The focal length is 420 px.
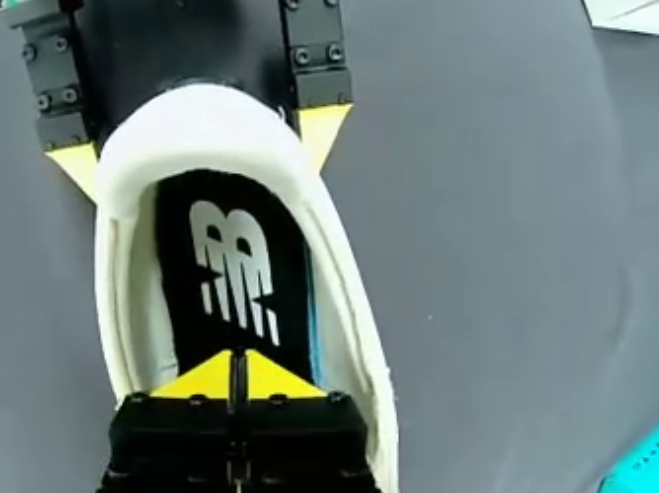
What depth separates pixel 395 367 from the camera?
218 millimetres

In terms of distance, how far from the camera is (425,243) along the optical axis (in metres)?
0.21

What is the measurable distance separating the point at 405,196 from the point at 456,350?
9.3 centimetres

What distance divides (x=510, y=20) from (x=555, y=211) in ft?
0.40

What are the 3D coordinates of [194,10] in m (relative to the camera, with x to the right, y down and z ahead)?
(-0.062, -0.115, 0.170)

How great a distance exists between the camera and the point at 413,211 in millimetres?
209

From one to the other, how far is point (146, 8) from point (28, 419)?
23.2cm

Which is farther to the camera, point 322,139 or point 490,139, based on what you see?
point 490,139

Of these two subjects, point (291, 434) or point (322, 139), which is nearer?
point (291, 434)

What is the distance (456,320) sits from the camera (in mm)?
224

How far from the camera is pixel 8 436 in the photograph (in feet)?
0.55

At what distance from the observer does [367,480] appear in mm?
72

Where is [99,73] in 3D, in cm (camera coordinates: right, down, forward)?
(-10.7, -8.2, 16.3)

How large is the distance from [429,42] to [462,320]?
15.3 cm

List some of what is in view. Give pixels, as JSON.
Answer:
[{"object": "insole", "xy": [219, 269]}]

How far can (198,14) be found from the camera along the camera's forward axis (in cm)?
17.1

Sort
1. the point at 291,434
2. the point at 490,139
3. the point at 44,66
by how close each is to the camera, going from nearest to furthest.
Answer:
the point at 291,434 < the point at 44,66 < the point at 490,139

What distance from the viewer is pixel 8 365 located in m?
0.17
